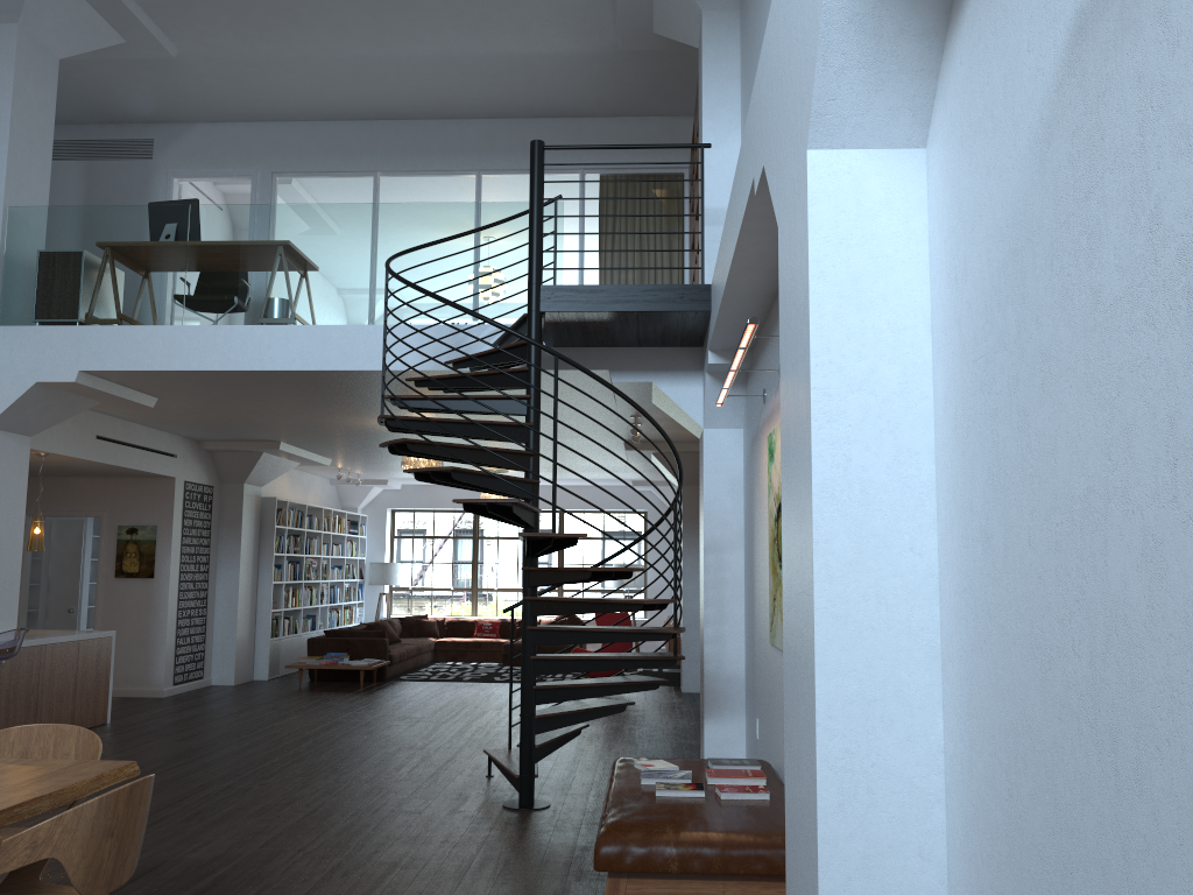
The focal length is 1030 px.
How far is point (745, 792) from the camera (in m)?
4.71
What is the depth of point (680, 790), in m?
4.75
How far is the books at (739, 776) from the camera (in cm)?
505.3
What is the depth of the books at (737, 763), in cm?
536.9
